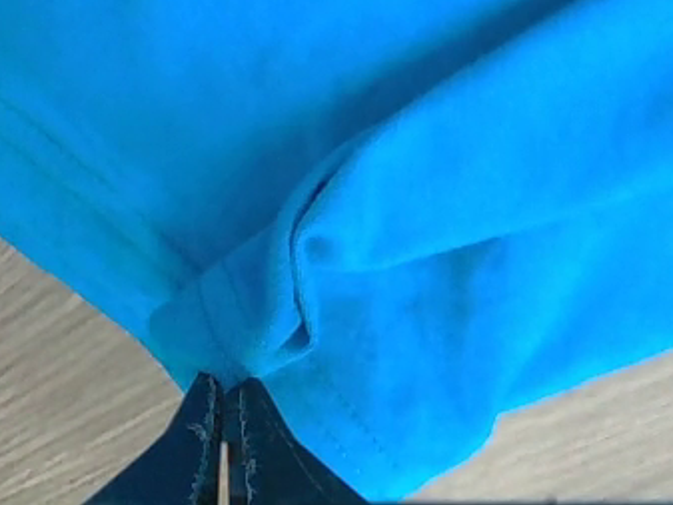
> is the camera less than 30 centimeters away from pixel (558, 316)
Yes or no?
yes
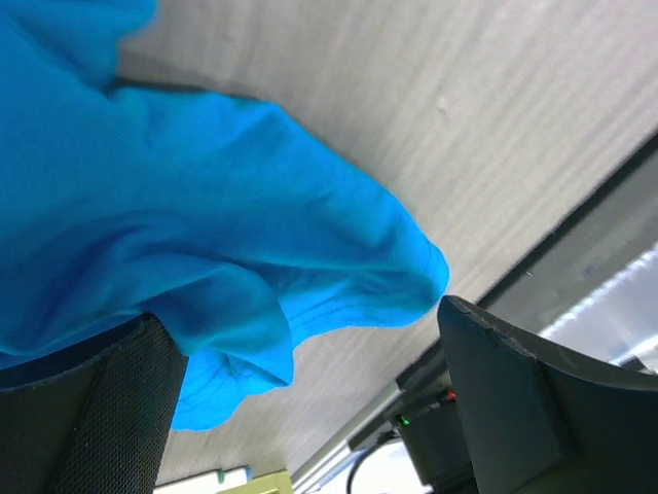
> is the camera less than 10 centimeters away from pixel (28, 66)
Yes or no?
yes
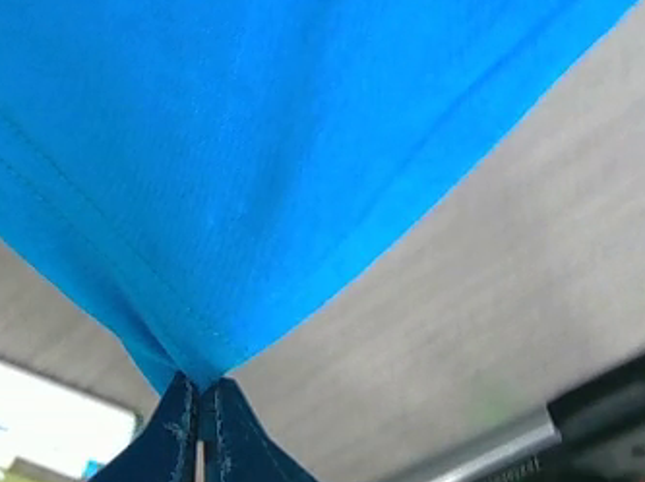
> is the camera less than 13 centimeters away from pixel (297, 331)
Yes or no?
no
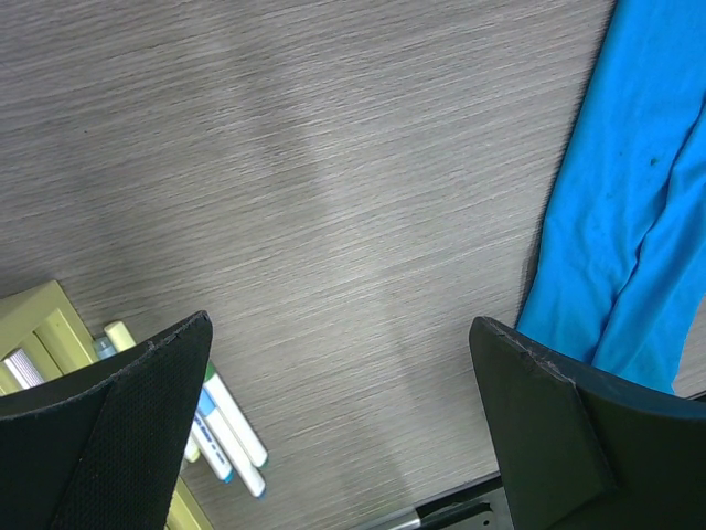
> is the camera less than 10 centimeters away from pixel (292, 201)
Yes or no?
no
